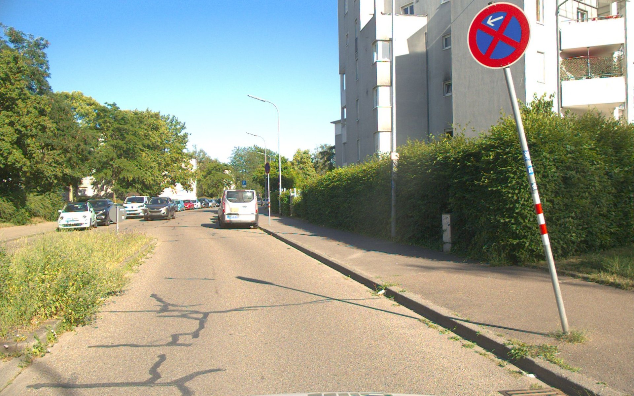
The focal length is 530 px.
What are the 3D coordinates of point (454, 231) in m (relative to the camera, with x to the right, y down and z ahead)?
(3.11, 0.83, 12.58)

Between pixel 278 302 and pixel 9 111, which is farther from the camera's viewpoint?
pixel 9 111

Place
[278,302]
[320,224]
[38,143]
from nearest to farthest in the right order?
1. [278,302]
2. [320,224]
3. [38,143]

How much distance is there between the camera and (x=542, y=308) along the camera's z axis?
647cm

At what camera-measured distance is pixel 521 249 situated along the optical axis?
9.99m

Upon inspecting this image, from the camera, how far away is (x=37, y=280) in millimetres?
6920

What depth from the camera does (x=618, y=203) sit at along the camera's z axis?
11.1 meters

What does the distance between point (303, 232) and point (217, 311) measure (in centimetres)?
1446

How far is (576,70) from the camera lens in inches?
1046

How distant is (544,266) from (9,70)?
28554 millimetres

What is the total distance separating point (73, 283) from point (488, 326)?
15.8 ft

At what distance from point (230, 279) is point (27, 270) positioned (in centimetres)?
399

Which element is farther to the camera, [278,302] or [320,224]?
[320,224]

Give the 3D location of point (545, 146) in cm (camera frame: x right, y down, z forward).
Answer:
(419, -86, 999)

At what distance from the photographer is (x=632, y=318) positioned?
5.80 m

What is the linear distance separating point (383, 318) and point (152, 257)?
8807mm

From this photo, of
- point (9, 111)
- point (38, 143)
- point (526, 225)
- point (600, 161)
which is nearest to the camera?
point (526, 225)

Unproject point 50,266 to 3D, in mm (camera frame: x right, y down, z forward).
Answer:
(-3475, 879, 6820)

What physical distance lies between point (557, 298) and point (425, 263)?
13.4 feet

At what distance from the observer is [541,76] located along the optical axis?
2615cm

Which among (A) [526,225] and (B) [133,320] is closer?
(B) [133,320]

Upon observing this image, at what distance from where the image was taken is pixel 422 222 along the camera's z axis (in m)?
14.8

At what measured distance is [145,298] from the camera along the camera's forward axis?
8.31 metres
